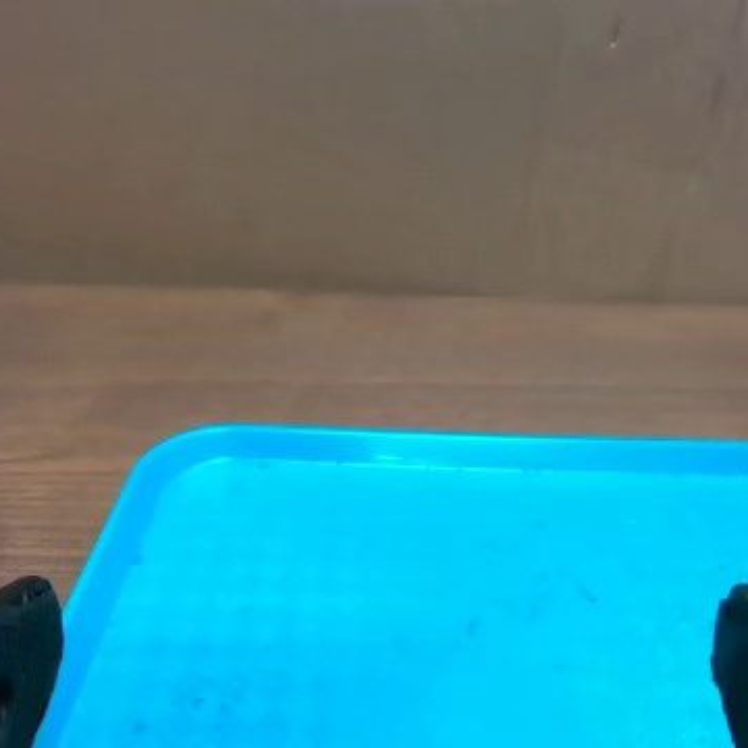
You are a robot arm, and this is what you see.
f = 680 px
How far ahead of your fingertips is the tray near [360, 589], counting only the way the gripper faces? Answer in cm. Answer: 16.3
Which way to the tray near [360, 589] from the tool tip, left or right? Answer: left
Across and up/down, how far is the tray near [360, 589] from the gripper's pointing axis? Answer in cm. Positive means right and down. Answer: [-1.4, 15.1]
